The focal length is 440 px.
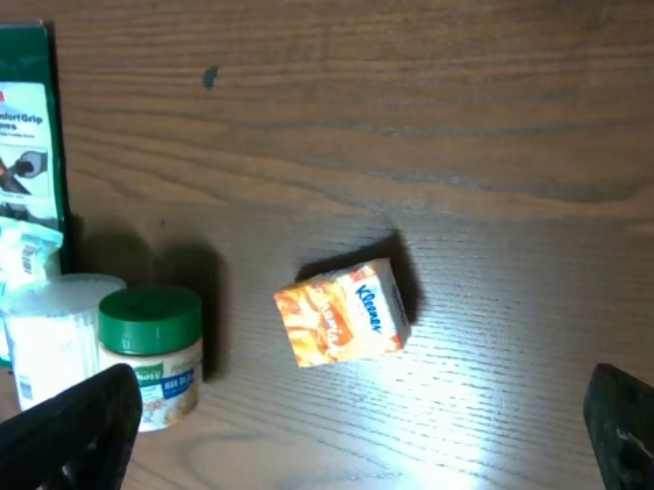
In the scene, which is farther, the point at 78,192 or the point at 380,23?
the point at 78,192

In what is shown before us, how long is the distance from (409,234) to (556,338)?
101 mm

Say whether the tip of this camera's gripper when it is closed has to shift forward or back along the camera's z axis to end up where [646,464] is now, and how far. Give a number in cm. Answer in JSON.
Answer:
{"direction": "back", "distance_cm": 1.8}

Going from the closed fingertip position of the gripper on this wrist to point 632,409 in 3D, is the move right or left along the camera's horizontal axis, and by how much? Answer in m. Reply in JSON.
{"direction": "right", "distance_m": 0.047}

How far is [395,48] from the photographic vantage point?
242 mm

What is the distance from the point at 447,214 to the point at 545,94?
8.0 cm

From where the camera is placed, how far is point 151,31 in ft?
1.001

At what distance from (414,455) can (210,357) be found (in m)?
0.167

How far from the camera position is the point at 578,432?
246 millimetres

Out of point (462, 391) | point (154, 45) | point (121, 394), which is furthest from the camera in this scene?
point (154, 45)

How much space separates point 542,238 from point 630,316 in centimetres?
6.0

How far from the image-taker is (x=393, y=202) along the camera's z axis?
0.860 feet

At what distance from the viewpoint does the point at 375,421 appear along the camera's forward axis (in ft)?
0.987

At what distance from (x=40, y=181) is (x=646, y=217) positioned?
419 mm

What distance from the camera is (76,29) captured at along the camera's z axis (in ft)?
1.085

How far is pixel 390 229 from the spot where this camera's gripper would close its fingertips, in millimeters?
180

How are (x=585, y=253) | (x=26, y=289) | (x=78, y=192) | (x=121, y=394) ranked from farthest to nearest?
(x=78, y=192), (x=26, y=289), (x=585, y=253), (x=121, y=394)

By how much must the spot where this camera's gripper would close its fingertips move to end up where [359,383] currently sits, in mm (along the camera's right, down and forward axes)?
(16, 59, 204)

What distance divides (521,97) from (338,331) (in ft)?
0.534

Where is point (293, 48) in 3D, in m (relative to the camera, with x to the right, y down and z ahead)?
(-0.020, -0.119, 0.267)

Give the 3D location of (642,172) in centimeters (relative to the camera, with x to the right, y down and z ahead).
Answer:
(15.6, -3.6, 20.7)

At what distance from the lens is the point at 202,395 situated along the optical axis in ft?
1.185

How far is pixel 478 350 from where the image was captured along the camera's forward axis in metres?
0.260

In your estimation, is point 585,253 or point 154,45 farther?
point 154,45

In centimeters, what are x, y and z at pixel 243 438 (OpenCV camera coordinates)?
(-6.5, 15.3, 35.4)

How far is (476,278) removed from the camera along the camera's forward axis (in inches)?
9.89

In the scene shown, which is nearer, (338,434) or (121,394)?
(121,394)
